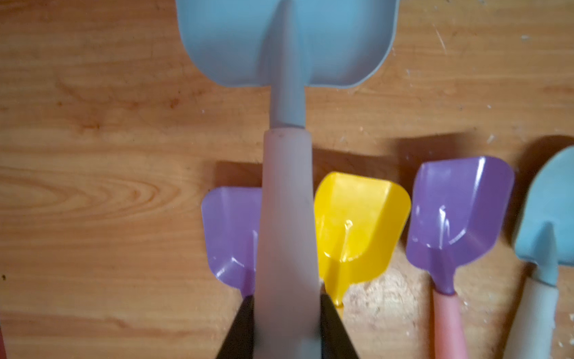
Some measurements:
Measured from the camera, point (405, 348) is 8.2 inches away.
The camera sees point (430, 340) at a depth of 8.1 inches.
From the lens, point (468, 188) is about 6.6 inches away.
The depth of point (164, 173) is 7.4 inches.
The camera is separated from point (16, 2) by 6.8 inches.
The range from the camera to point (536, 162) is 7.2 inches.
